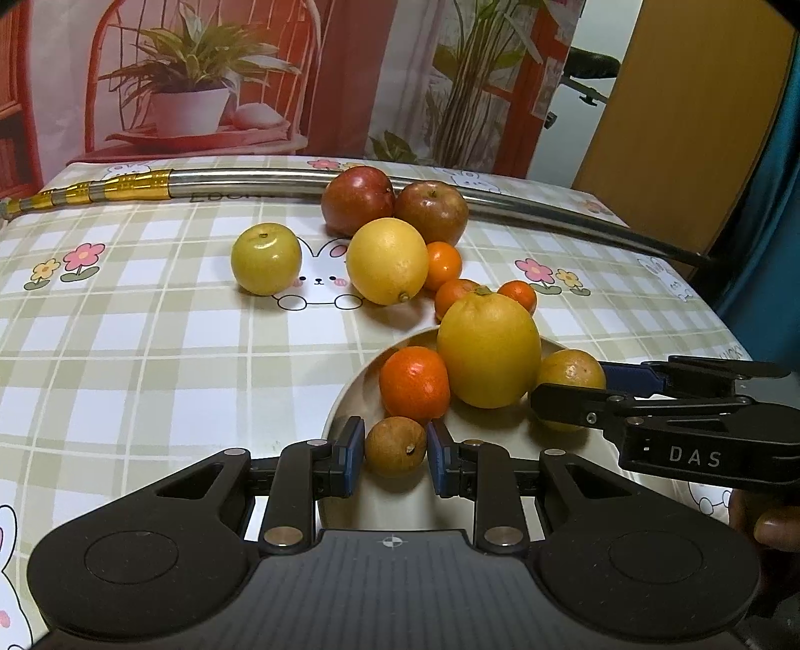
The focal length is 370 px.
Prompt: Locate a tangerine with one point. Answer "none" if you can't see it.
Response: (414, 383)

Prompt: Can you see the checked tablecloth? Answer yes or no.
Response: Yes.

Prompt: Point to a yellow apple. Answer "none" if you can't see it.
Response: (266, 258)

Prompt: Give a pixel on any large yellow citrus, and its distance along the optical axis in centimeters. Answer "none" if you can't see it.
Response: (488, 350), 16.4 cm

